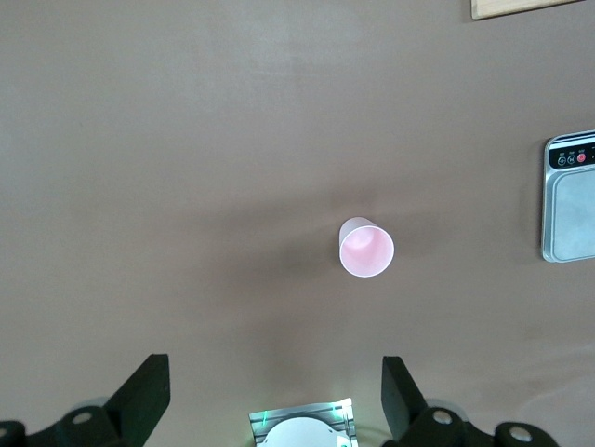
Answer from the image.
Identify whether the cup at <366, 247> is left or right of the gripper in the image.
Right.
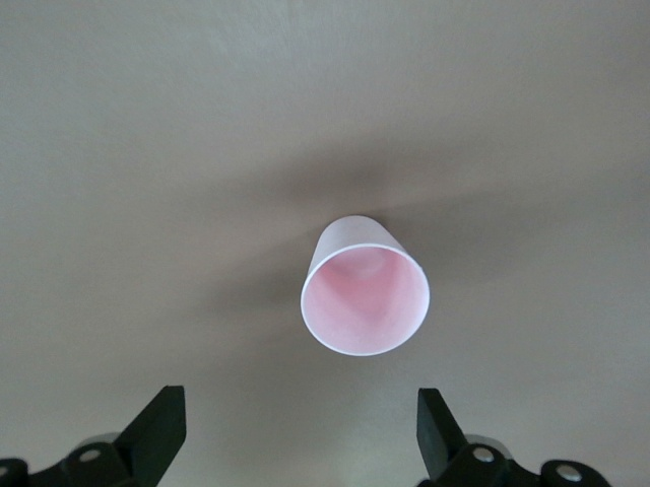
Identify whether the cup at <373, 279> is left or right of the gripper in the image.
Right.
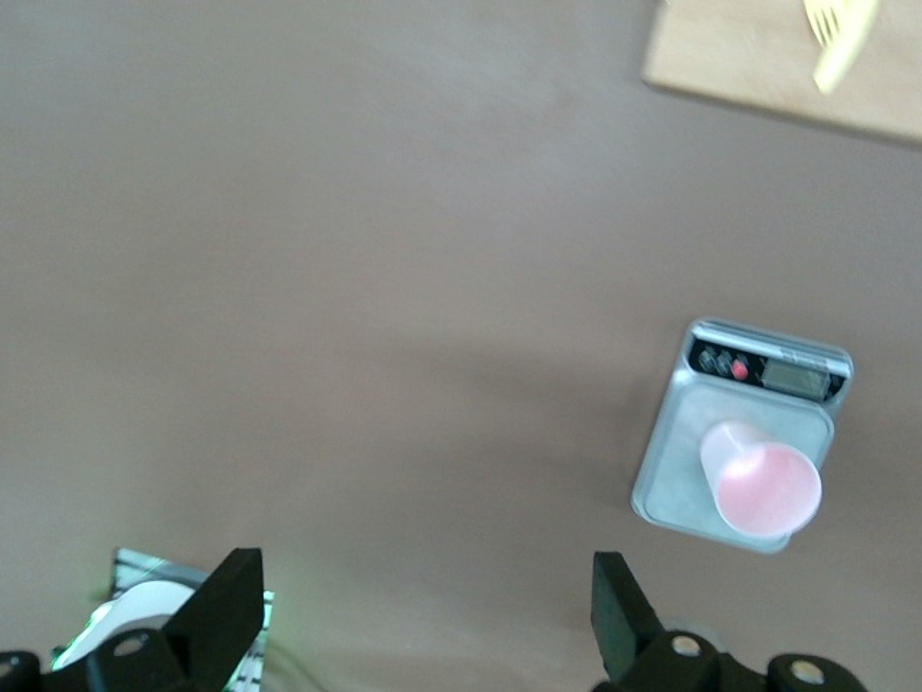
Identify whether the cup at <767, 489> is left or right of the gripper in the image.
Right.
